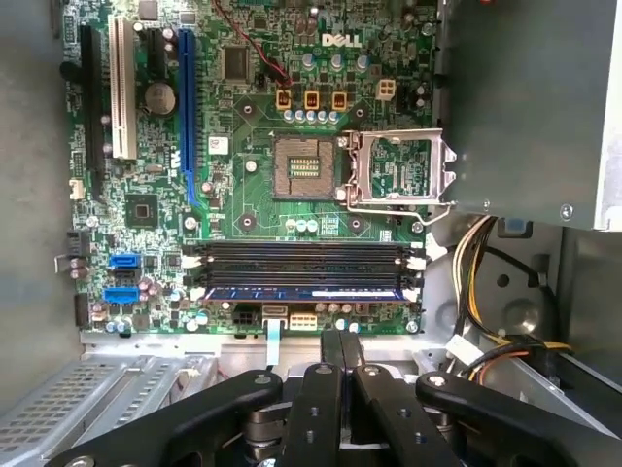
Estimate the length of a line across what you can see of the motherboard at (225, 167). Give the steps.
True span ≈ 24.2 cm
Edge pixels: (70, 167), (438, 167)
Apparent span = 438 - 70 = 368 px
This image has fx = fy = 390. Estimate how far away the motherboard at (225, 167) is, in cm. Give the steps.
Depth = focal length * true span / apparent span = 390 * 24.2 / 368 = 25.6 cm
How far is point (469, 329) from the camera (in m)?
0.284
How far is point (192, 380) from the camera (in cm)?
25.2
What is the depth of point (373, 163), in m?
0.260
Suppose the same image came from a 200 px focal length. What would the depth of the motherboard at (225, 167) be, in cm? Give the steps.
Depth = focal length * true span / apparent span = 200 * 24.2 / 368 = 13.2 cm
